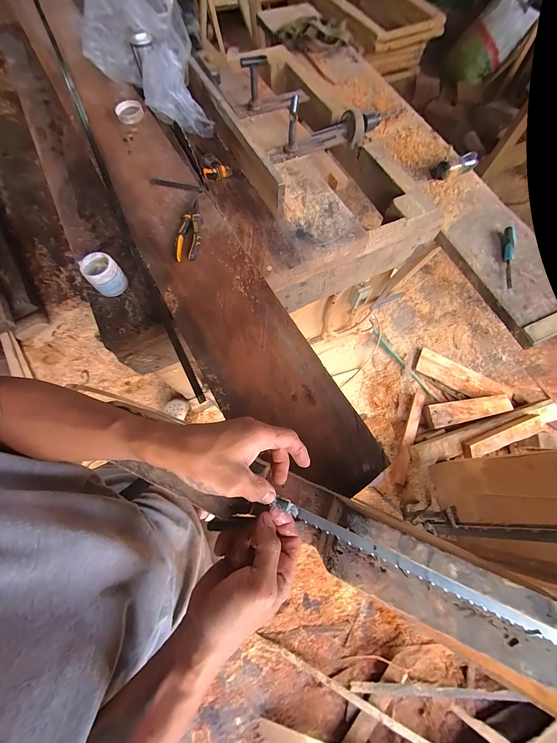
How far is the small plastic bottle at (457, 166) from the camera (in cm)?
93.8
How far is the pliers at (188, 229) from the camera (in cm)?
61.1
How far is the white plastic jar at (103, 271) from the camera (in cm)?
61.9
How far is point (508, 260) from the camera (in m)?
0.818
